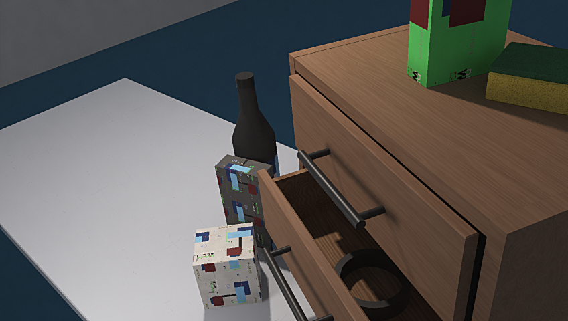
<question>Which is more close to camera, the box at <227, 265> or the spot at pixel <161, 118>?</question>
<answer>box at <227, 265></answer>
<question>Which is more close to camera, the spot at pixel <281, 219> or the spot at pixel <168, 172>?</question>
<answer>spot at pixel <281, 219></answer>
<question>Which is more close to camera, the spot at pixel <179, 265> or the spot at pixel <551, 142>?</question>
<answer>spot at pixel <551, 142></answer>
